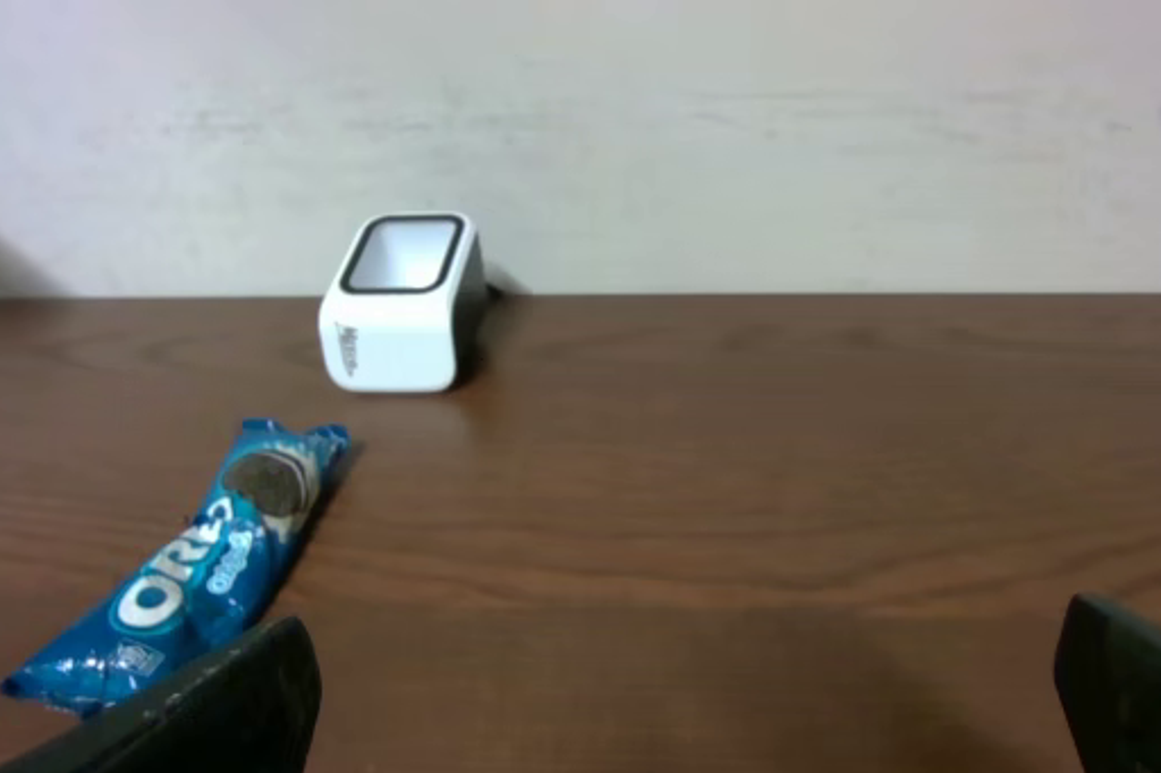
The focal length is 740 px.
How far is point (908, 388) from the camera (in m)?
0.47
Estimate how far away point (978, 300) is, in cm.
58.1
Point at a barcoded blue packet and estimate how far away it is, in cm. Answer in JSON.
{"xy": [196, 592], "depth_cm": 30.1}
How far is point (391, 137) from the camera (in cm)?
55.8
